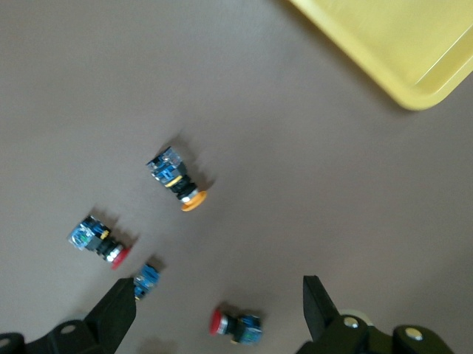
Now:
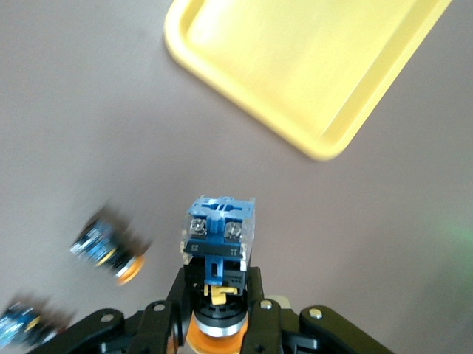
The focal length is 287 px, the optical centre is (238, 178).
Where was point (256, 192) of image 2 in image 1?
[330, 142]
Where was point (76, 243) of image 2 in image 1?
[149, 163]
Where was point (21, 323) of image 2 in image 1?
[96, 232]
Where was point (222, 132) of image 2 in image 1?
[303, 70]
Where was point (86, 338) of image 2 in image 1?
on the gripper
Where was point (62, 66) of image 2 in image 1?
out of view
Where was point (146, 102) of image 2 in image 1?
[230, 30]
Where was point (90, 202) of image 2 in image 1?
[165, 128]
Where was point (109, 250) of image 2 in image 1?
[176, 176]
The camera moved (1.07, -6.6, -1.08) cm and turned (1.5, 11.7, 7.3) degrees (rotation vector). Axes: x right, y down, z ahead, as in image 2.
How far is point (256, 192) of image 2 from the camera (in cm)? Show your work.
Same point in image 1: (330, 142)
Lens distortion: small
Without the rotation = (330, 142) rotated by (-1.5, -11.7, -7.3) degrees = (264, 144)
Shift in y = 144 - 192 = -48 px
Pixels from centre = 144 - 178 = -34 px
Depth = (focal length · move down - pixels from centre · move ahead) / shift = (287 · (-6.6) - (-34) · (-1.08)) / (-48) = (-1894.2 - 36.72) / (-48) = -1930.92 / (-48) = 40.2 cm
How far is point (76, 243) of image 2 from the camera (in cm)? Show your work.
Same point in image 1: (149, 163)
Lens distortion: small
Without the rotation = (149, 163) rotated by (-1.5, -11.7, -7.3) degrees = (79, 186)
Shift in y = 186 - 243 = -57 px
Pixels from centre = 186 - 178 = 8 px
Depth = (focal length · move down - pixels from centre · move ahead) / shift = (287 · (-6.6) - 8 · (-1.08)) / (-57) = (-1894.2 - (-8.64)) / (-57) = -1885.56 / (-57) = 33.1 cm
